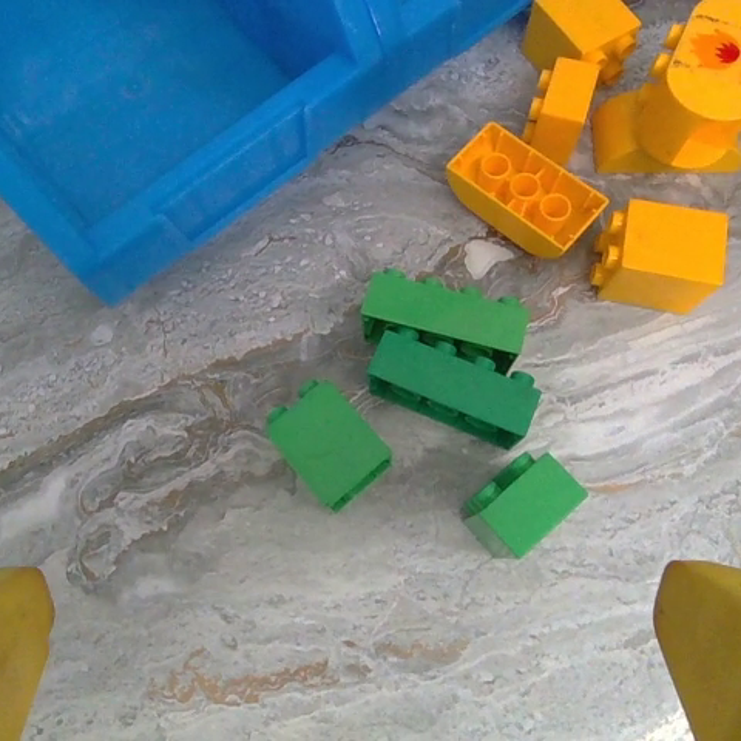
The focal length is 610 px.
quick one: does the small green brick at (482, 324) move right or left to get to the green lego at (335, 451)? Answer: left
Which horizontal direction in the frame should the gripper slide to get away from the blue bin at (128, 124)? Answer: right
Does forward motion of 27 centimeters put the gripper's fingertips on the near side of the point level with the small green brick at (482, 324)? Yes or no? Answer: No
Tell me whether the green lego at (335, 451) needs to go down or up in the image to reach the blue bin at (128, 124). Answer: up
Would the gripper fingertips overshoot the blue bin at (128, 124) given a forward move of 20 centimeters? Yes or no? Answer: No
